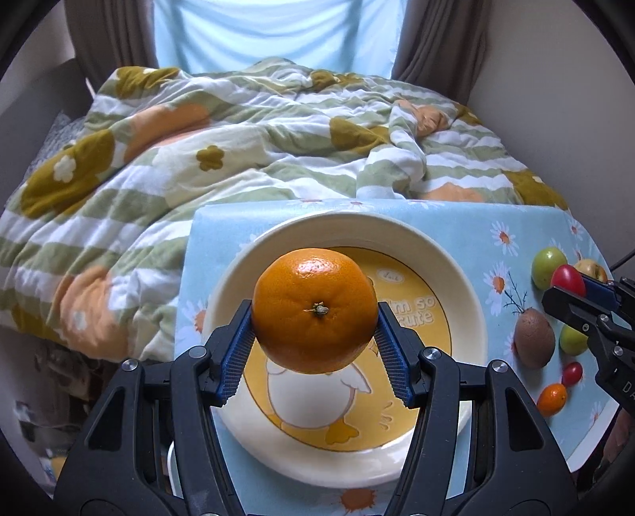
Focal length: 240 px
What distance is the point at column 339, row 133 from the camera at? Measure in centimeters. 57.0 centimeters
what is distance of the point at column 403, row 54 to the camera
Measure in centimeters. 96.5 centimeters
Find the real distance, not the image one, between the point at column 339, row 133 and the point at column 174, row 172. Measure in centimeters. 40.6 centimeters
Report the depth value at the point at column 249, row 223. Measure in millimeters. 227 millimeters
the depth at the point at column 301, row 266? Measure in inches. 3.9 inches
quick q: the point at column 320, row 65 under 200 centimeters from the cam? Yep
